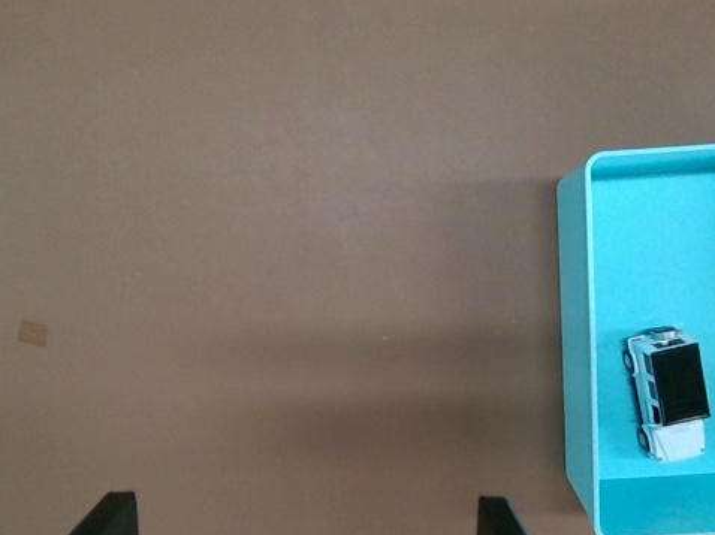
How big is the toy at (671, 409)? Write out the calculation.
Real span: about 12.7 cm
Edge pixels: (656, 327), (681, 459)
Span in the image = sqrt((681 - 656)^2 + (459 - 327)^2) = 134 px
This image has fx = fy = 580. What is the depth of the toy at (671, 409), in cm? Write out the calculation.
Distance from the camera = focal length * real span / span in the image = 580 * 12.7 / 134 = 55.0 cm
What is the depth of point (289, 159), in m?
0.547
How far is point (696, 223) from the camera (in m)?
0.539
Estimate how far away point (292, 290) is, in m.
0.560
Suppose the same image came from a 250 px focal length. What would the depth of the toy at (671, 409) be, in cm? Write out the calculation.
Distance from the camera = focal length * real span / span in the image = 250 * 12.7 / 134 = 23.7 cm
